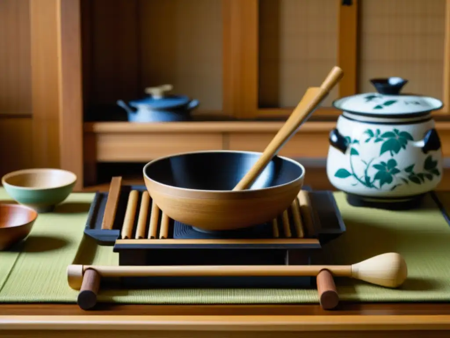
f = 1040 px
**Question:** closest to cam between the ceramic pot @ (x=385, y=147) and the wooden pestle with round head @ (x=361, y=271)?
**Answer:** The wooden pestle with round head

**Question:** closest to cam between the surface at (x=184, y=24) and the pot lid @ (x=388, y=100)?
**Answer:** The pot lid @ (x=388, y=100)

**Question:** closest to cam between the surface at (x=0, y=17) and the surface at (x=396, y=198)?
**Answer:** The surface at (x=396, y=198)

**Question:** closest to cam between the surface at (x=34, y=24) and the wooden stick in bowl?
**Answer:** The wooden stick in bowl

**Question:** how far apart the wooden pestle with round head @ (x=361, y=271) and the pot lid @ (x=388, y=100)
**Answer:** Approximately 1.4 ft

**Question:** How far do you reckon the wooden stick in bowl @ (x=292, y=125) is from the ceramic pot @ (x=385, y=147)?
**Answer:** Approximately 0.8 ft

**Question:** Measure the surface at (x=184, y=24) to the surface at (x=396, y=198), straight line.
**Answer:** Approximately 2.5 ft

